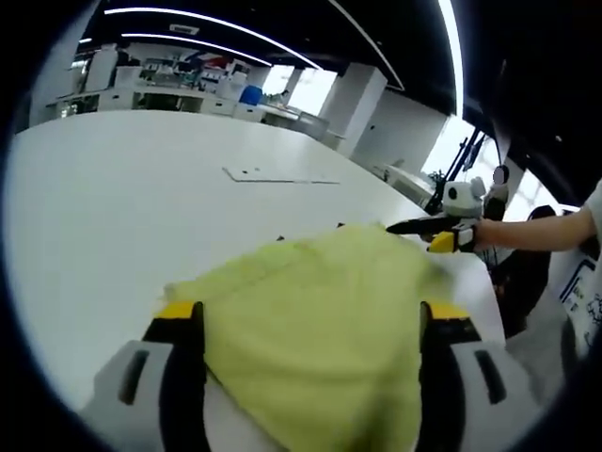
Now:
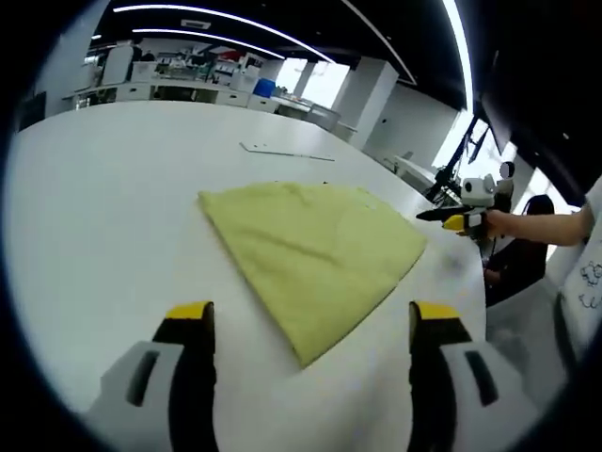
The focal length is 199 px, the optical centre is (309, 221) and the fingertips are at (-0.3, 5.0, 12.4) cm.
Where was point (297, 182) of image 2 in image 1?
[309, 234]
